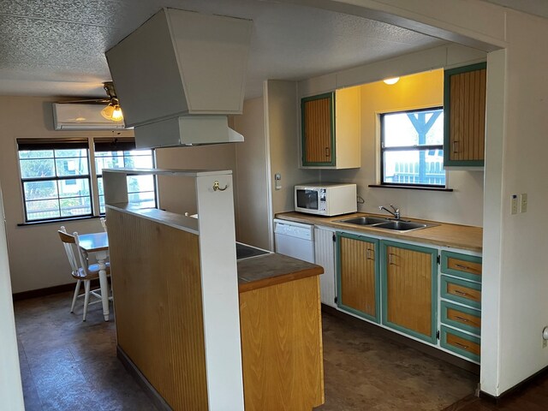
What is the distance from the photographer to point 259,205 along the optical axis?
5.66m

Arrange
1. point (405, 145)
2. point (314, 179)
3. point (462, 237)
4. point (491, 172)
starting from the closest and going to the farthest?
point (491, 172) → point (462, 237) → point (405, 145) → point (314, 179)

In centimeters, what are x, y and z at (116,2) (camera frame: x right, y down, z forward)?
(-74, -96, 208)

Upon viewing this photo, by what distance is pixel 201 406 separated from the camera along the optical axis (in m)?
2.27

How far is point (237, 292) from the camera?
2.20m

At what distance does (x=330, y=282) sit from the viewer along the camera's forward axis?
420 cm

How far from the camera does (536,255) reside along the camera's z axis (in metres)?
2.84

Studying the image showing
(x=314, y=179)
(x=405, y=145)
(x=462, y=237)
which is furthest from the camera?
(x=314, y=179)

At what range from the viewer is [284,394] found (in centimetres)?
248

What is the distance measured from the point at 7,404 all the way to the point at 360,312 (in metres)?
3.37

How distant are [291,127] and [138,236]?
241cm

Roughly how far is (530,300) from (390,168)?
74.8 inches

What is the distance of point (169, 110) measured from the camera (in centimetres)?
244

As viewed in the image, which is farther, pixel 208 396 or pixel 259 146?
pixel 259 146

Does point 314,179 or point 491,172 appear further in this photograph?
point 314,179

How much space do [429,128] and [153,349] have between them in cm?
291

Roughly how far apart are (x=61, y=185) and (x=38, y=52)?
273 centimetres

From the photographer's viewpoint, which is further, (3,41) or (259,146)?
(259,146)

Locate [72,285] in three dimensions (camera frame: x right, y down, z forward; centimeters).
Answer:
(-248, 98, 544)

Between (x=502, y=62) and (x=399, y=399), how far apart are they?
2127mm

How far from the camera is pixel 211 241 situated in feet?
6.88

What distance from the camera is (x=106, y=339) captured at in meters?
4.01

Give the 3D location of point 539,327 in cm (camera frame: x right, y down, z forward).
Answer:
(177, 81, 295)
